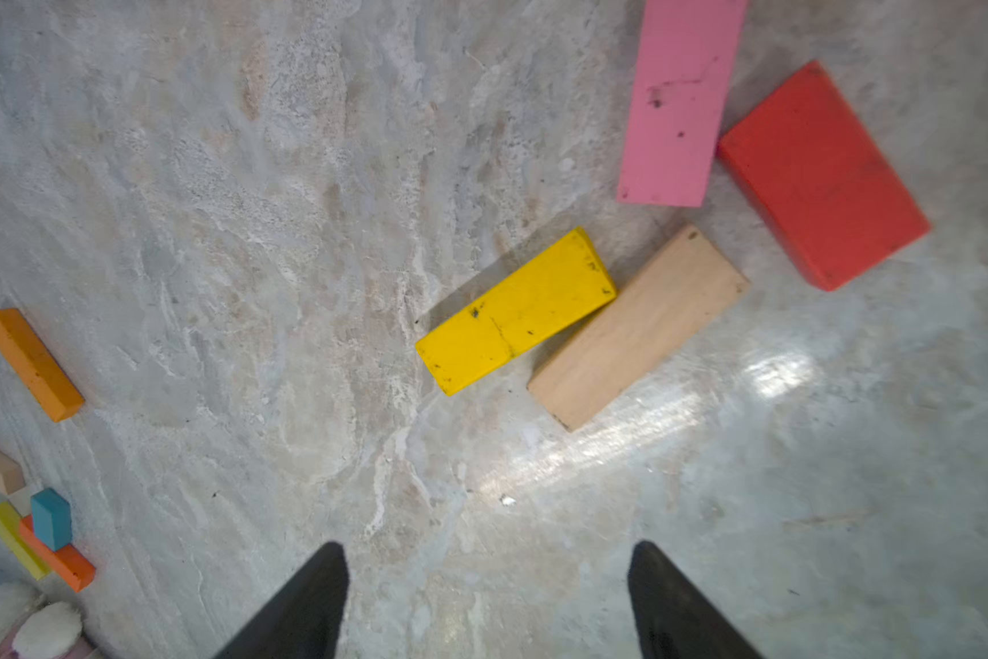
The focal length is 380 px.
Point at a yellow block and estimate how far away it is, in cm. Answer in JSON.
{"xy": [517, 312], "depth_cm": 16.7}
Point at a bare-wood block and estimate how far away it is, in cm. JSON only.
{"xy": [638, 327], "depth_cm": 15.5}
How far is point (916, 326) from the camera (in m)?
0.14
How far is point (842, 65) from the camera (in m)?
0.12
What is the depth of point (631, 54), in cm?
14.1
